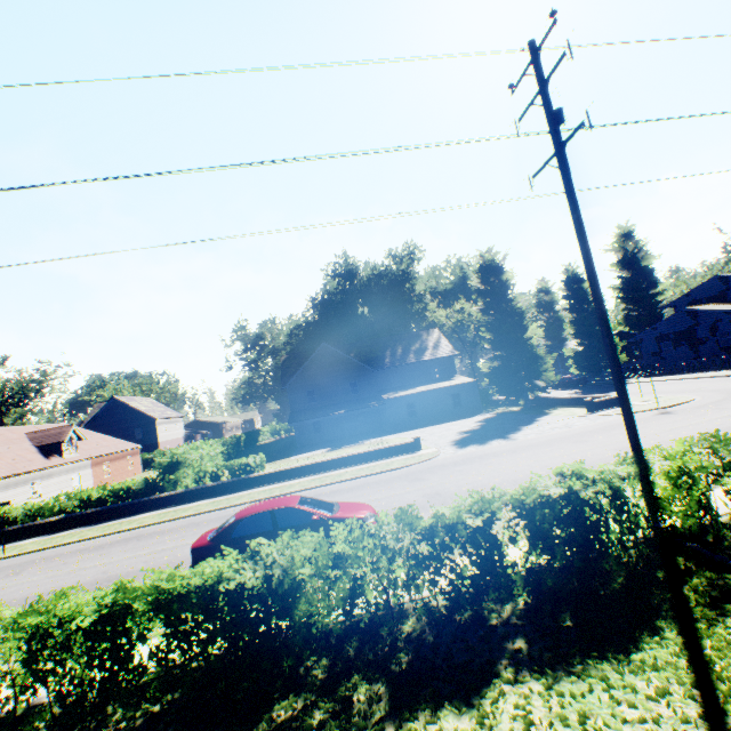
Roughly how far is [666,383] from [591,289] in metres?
31.9

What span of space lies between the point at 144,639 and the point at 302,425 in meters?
36.5

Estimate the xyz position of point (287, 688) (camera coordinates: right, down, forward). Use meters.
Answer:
(-1.16, 4.77, 5.41)

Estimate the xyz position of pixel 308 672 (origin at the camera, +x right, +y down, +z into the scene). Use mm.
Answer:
(-865, 4694, 5594)

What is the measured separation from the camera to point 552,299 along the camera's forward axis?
74.7 m

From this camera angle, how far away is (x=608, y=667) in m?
4.60

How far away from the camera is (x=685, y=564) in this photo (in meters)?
6.32

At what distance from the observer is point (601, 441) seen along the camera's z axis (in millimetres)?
16281

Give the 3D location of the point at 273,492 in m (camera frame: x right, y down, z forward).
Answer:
(-4.72, 6.54, 18.78)

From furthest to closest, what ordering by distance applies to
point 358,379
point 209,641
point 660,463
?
point 358,379, point 660,463, point 209,641

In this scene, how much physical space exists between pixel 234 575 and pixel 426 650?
10.4 feet

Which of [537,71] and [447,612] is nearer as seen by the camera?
[447,612]

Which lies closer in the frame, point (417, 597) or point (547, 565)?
point (547, 565)

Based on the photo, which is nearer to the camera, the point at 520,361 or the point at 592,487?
the point at 592,487

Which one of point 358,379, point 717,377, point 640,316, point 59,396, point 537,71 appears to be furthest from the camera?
point 640,316

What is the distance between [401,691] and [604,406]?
24865 mm

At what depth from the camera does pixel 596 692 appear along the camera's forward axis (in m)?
4.36

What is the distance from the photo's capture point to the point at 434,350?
45344 millimetres

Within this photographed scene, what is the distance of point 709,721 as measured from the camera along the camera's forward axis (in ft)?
12.4

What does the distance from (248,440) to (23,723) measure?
50927mm

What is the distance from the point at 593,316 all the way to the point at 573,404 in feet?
78.5

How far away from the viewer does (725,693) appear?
3996mm

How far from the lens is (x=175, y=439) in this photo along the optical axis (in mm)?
59469
